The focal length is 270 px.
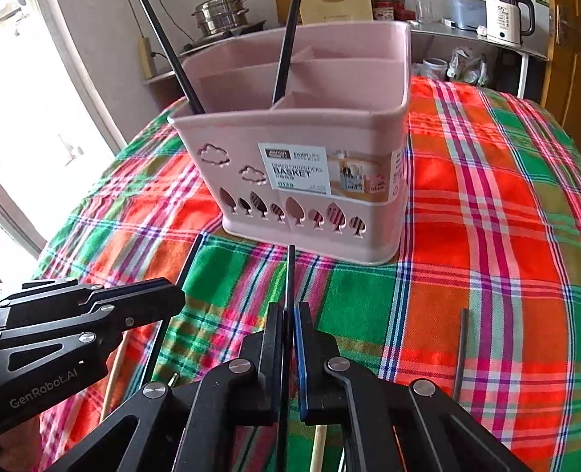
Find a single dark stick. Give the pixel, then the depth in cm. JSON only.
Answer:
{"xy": [461, 344], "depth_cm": 13.0}

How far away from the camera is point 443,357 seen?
0.129 m

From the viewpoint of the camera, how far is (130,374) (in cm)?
16.0

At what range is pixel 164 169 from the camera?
1.072 ft

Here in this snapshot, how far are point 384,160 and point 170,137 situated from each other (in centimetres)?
38.8

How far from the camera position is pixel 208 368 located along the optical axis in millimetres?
156

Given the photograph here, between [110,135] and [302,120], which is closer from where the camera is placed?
[302,120]

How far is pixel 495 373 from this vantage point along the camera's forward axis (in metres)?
0.111

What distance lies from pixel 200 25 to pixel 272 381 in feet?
4.822

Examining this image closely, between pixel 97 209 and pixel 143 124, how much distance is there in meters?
1.160

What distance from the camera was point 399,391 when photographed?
0.068 metres

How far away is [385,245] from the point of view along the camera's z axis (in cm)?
17.6

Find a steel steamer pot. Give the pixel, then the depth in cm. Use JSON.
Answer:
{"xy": [220, 13], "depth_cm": 92.2}

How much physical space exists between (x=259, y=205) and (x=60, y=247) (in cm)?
31.5

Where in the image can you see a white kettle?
(507, 15)

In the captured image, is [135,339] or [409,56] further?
[135,339]

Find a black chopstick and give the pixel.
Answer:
(289, 273)

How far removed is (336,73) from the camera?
13.5 centimetres

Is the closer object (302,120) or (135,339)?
(302,120)

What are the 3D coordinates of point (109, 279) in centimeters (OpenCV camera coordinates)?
(-17.5, 4.1, 22.1)

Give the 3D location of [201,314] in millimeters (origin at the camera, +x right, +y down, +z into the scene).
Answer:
(-64, 56, 183)
